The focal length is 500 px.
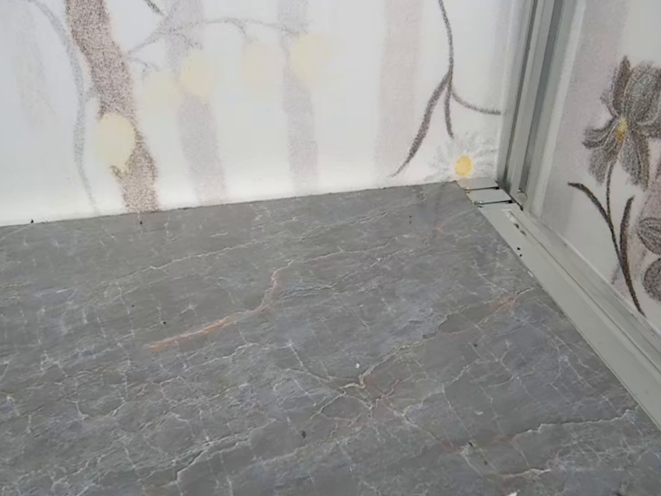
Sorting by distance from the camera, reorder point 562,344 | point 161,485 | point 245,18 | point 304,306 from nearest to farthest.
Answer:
point 161,485 < point 562,344 < point 304,306 < point 245,18

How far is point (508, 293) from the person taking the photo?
0.347 m

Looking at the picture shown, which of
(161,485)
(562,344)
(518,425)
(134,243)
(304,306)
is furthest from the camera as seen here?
(134,243)

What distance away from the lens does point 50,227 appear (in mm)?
438

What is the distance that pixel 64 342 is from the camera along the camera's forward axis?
0.317 metres

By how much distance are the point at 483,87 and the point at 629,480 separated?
37.4 cm

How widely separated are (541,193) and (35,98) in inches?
18.75

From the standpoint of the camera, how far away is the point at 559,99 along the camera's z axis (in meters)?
0.473

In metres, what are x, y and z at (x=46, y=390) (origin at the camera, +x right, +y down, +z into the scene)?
(-0.160, 0.076, 0.286)

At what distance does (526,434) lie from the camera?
25.3cm

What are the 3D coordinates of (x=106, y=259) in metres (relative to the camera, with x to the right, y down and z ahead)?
(-0.173, 0.009, 0.395)

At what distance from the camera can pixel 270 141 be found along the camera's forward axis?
493mm

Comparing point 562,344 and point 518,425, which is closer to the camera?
point 518,425

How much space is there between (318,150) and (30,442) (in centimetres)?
33.9

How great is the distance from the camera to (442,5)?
46.8 cm

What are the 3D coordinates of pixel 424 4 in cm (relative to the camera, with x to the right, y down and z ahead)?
(8.7, -20.6, 46.4)

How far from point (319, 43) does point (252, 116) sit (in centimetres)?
8.7

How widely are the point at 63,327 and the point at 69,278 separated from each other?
55 mm

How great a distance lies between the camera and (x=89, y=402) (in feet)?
0.909

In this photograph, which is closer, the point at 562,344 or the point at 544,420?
the point at 544,420

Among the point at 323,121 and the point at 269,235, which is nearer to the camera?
the point at 269,235

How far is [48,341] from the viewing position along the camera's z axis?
0.319 m

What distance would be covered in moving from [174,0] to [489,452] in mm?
400
